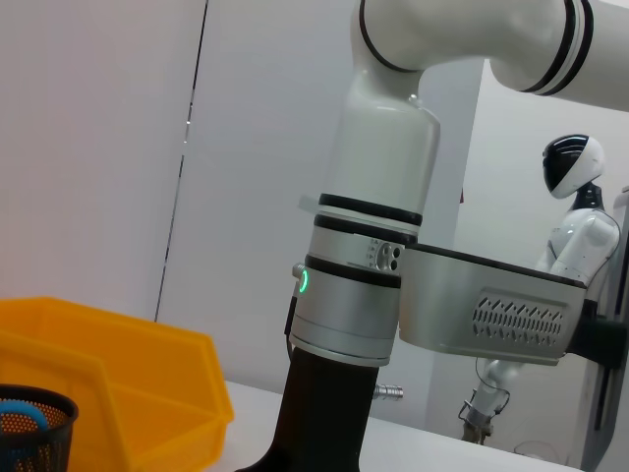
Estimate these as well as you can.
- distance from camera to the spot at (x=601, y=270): 201.0 cm
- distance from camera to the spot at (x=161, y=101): 81.0 cm
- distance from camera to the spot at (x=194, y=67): 87.2 cm
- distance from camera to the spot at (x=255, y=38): 86.4 cm
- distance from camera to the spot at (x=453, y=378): 228.0 cm
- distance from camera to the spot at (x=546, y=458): 212.2 cm
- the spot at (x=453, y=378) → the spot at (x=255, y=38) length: 175.0 cm
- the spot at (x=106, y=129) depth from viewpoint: 69.2 cm
